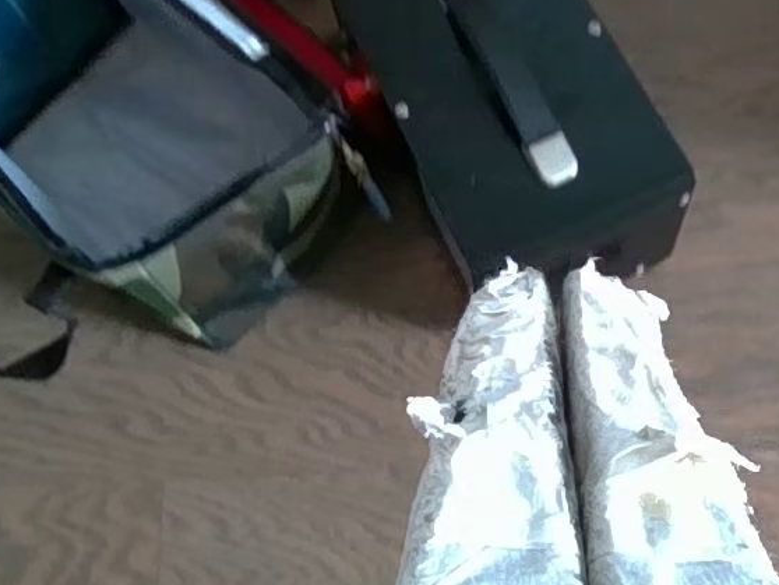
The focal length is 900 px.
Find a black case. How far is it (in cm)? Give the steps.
Location: (482, 41)
Edges: (414, 159), (623, 59)
Size in the image = sqrt((623 - 414)^2 + (159 - 59)^2) = 232 px
Actual size: about 16.3 cm
Distance = focal length * actual size / size in the image = 900 * 16.3 / 232 = 63.2 cm
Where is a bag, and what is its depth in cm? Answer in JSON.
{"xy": [104, 101], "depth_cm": 81.0}
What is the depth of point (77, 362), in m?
0.744
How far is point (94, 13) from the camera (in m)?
0.791
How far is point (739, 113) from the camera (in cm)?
77.0
